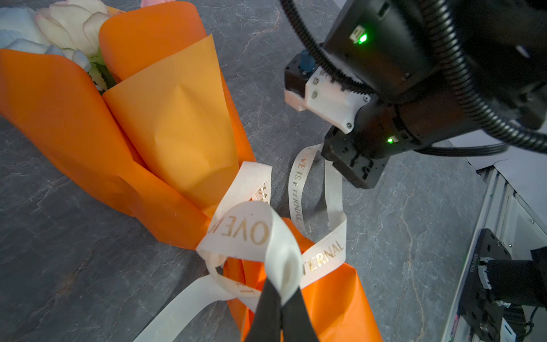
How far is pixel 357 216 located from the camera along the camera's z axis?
301 mm

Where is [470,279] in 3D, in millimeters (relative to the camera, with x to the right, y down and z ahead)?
(334, 180, 332)

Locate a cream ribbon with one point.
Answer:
(246, 231)

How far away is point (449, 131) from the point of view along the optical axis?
12.9cm

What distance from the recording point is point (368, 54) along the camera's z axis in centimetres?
11.2

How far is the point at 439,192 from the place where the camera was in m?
0.39

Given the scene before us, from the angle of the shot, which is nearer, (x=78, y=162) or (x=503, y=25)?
(x=503, y=25)

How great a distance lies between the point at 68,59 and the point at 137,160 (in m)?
0.10

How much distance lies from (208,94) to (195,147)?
0.04m

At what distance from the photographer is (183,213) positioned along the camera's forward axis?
6.34 inches

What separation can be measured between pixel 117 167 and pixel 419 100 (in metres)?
0.23

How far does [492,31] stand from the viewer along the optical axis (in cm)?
9.2

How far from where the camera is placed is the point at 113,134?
0.498ft

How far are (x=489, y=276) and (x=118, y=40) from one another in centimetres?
60.4

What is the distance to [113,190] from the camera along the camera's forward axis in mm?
158

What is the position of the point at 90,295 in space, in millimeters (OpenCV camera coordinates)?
(-166, 106, 171)

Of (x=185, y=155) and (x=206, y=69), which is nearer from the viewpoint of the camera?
(x=206, y=69)
